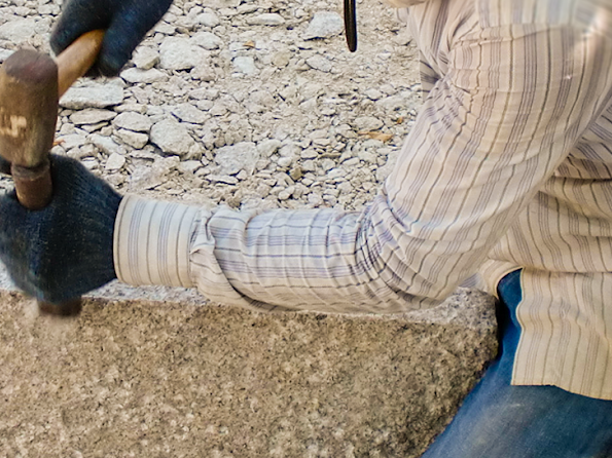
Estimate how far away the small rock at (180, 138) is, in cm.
234.4
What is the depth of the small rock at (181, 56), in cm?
244.9
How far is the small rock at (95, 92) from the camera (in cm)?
243.4
